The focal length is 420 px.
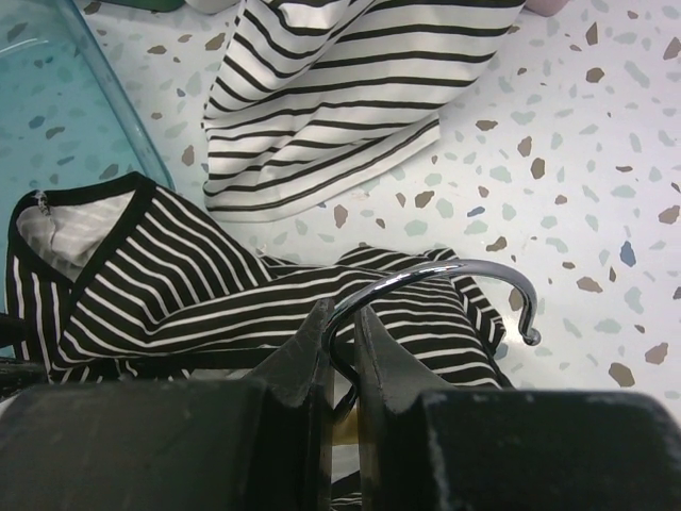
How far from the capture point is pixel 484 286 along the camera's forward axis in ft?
1.138

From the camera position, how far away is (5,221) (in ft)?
1.232

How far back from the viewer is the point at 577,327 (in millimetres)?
337

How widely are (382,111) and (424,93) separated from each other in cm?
3.6

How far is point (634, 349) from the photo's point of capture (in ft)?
1.086

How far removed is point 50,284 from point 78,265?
19 millimetres

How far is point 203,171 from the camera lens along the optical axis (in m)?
0.380

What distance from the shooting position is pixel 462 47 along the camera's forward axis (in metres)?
0.312

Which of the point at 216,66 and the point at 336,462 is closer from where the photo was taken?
the point at 336,462

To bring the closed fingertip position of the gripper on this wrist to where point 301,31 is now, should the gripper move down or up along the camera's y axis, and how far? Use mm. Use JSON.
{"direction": "up", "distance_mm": 163}

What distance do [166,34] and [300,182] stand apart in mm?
217

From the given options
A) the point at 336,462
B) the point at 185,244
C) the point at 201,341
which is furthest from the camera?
the point at 336,462

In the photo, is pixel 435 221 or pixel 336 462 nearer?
pixel 336 462

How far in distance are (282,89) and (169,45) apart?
0.496ft

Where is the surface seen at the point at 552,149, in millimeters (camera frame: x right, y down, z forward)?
(183, -101, 372)

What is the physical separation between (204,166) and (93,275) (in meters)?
0.168

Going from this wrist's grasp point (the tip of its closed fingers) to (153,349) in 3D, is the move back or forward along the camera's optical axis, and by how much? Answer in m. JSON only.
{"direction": "forward", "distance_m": 0.078}

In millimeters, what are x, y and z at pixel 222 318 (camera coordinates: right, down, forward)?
(-72, 33, 240)

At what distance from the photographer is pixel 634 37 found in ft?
1.296

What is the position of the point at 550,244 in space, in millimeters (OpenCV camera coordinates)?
(171, -15, 353)

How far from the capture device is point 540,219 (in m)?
0.358

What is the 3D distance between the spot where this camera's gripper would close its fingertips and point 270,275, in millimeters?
135

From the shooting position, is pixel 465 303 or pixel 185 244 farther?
pixel 465 303

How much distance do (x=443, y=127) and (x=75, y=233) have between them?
0.998 feet

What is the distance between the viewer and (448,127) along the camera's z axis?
0.381 metres

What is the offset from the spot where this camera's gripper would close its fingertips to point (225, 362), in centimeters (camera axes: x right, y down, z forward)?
(-7.3, 4.2, 10.1)

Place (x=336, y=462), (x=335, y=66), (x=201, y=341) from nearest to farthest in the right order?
1. (x=201, y=341)
2. (x=336, y=462)
3. (x=335, y=66)
